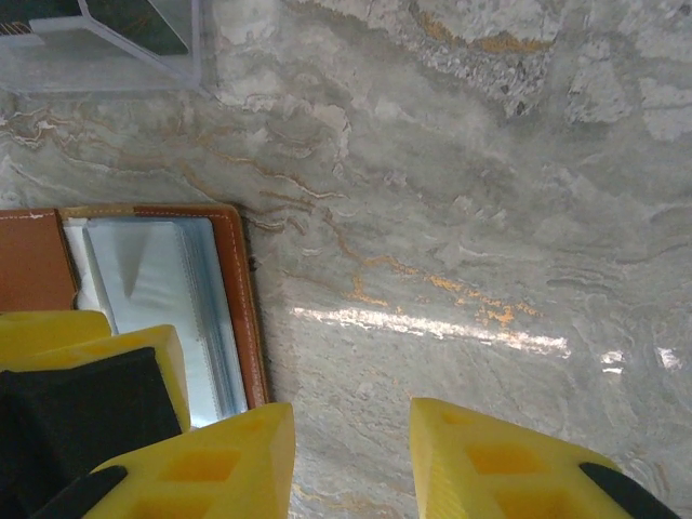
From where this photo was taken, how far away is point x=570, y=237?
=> It's roughly 12.1 centimeters from the lens.
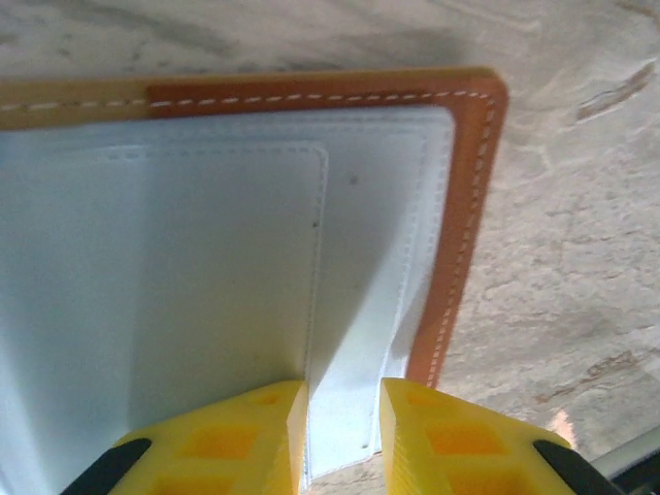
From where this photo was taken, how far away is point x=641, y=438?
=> It's roughly 24.1 centimeters from the lens.
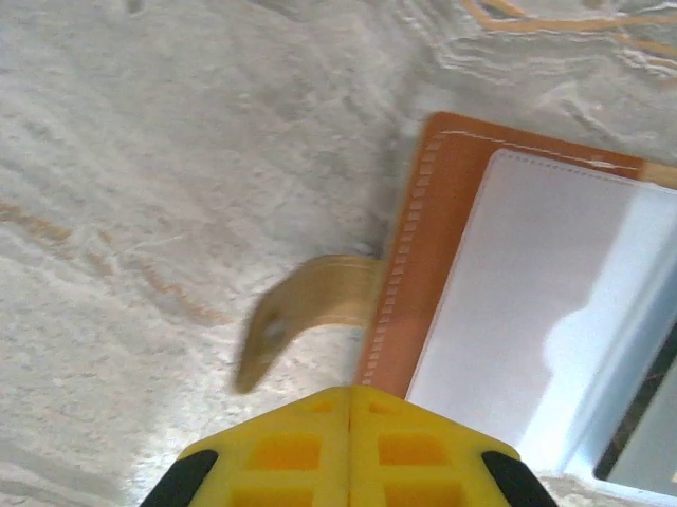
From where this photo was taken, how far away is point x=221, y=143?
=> It's roughly 11.3 centimeters from the lens.
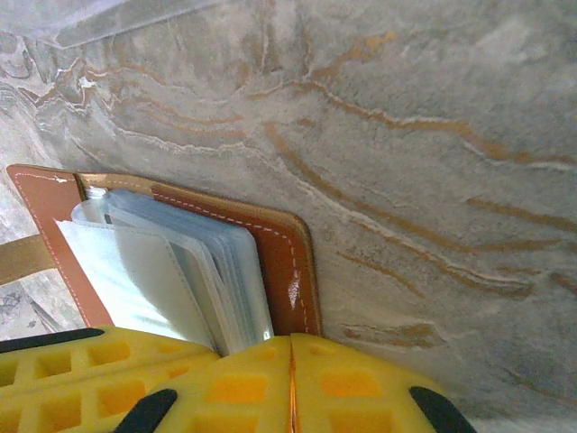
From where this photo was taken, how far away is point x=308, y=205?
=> It's roughly 7.2 centimeters from the lens.
